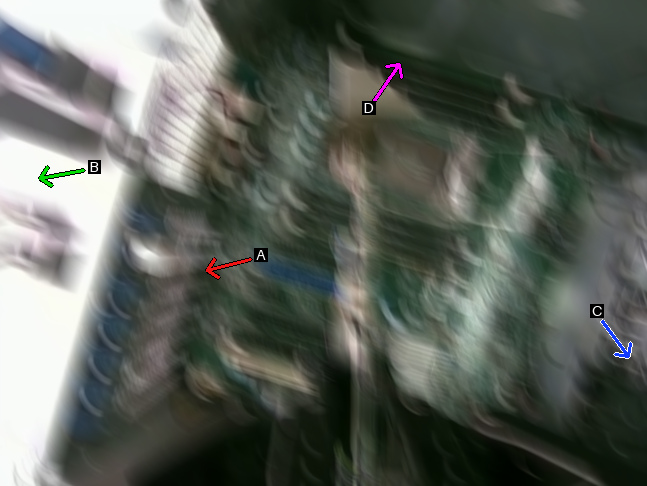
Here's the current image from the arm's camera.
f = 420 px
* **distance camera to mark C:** 33.0 cm
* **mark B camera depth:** 38.1 cm
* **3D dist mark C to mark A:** 35.5 cm
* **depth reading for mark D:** 35.2 cm
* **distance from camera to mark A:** 36.1 cm
